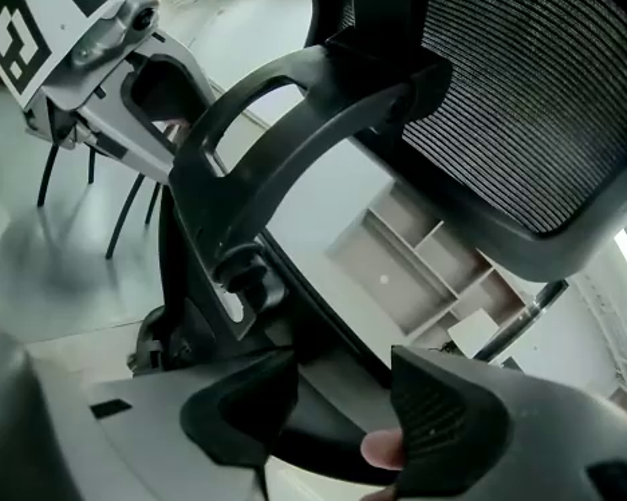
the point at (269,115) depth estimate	108.9 centimetres
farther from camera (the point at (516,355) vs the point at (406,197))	The point at (516,355)
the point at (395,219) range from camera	95.2 centimetres
